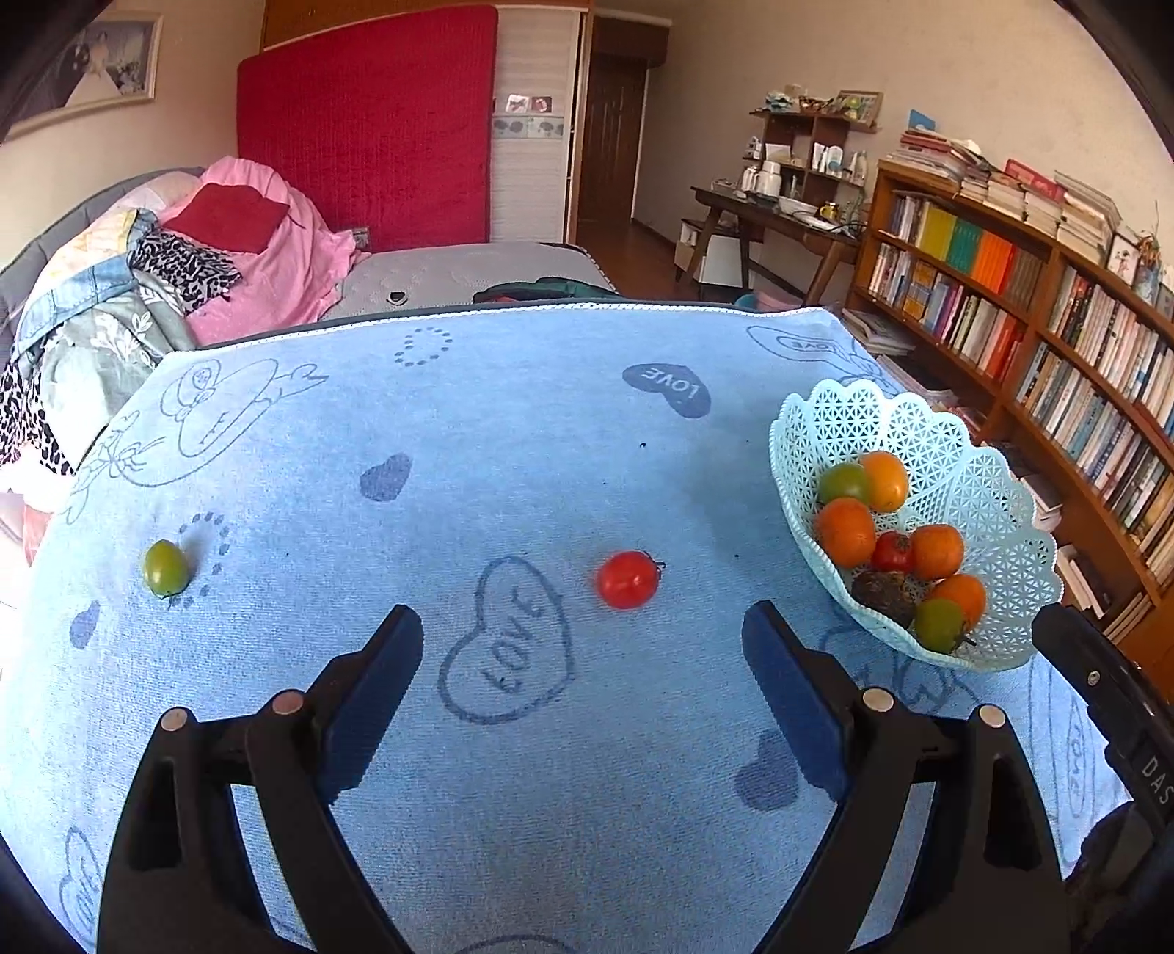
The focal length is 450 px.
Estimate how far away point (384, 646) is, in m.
0.09
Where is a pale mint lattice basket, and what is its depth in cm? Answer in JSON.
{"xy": [963, 485], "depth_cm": 24.0}
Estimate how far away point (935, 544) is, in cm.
19.4
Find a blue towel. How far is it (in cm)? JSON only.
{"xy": [585, 776], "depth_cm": 14.8}
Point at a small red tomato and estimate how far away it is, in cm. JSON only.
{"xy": [625, 581], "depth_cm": 19.3}
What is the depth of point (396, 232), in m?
2.38
